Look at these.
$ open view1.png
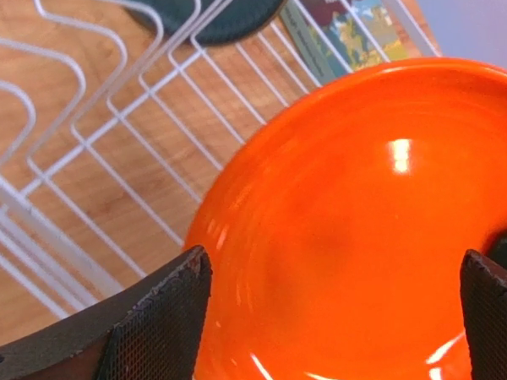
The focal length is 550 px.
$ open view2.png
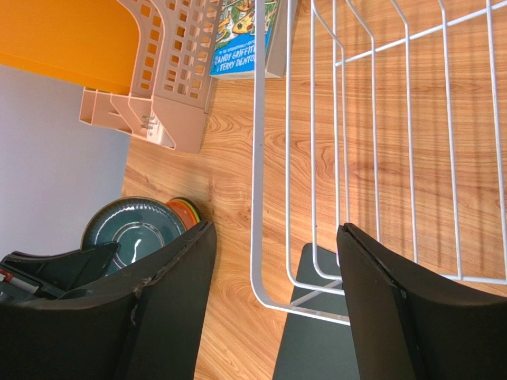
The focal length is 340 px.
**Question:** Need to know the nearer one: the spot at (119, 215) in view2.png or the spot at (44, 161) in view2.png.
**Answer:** spot at (119, 215) in view2.png

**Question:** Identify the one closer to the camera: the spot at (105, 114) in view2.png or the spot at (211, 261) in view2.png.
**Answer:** spot at (211, 261) in view2.png

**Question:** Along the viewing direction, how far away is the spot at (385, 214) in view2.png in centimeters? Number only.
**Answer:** 30.3

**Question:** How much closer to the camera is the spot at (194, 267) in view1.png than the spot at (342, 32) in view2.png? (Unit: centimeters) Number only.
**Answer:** 21.7

